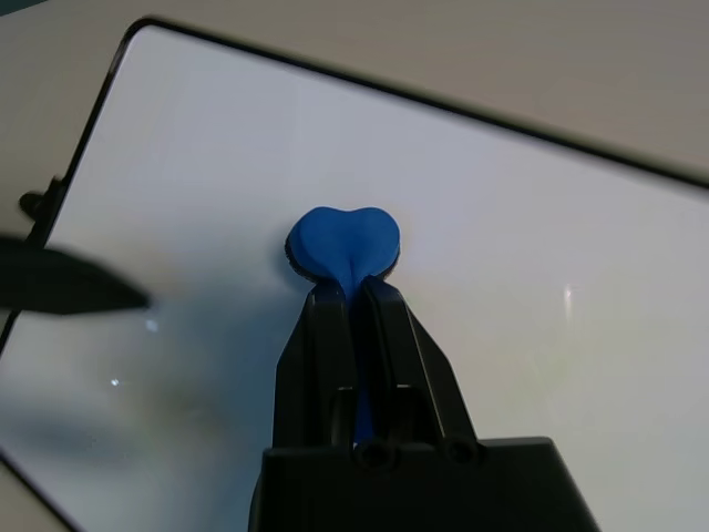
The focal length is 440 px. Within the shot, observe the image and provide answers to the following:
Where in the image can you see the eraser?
(342, 245)

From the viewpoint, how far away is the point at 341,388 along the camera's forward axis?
85 mm

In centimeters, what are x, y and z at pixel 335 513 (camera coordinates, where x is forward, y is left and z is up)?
(6.1, 0.2, -3.5)

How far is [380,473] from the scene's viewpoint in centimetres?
6.5

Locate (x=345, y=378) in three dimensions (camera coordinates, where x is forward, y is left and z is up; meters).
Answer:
(0.086, 0.001, -0.022)

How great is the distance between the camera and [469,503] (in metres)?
0.06

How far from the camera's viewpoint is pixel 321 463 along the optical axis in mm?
67

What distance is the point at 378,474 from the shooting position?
0.214 ft

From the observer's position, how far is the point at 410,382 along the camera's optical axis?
0.09 meters

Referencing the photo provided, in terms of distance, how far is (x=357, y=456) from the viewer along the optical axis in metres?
0.07

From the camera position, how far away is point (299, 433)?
7.9 centimetres
